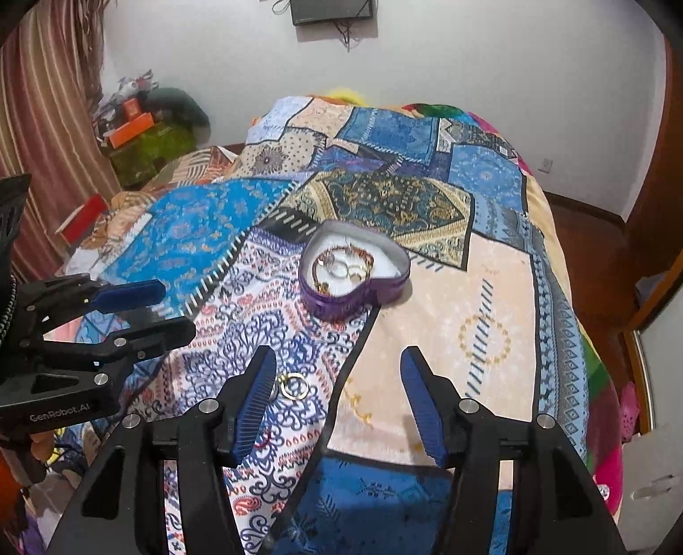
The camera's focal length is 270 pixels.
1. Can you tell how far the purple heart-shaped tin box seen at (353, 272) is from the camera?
25 centimeters
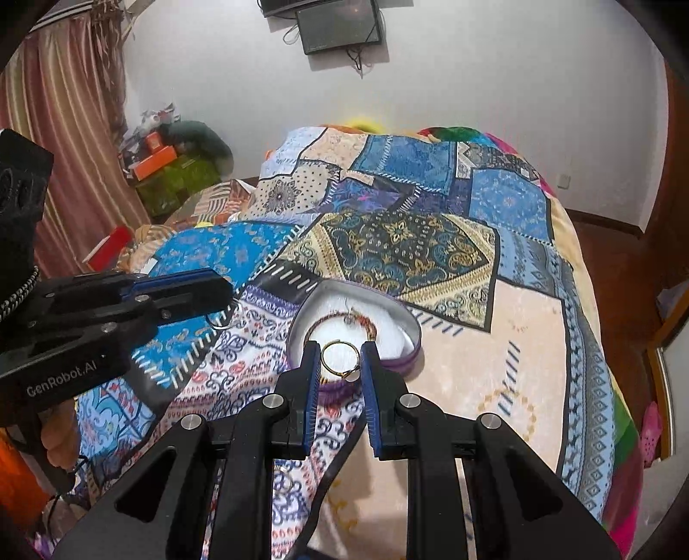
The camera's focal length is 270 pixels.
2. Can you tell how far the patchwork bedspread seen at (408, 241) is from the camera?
29 centimeters
